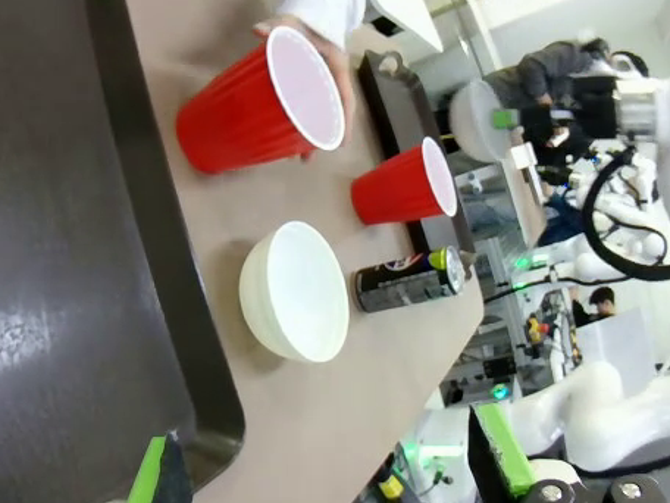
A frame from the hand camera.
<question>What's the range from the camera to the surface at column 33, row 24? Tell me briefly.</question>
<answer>286 millimetres from the camera.</answer>
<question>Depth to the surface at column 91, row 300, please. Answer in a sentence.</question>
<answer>The depth is 296 millimetres.</answer>
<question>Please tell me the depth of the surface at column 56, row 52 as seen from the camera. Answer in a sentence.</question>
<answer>The surface at column 56, row 52 sits about 303 millimetres away.</answer>
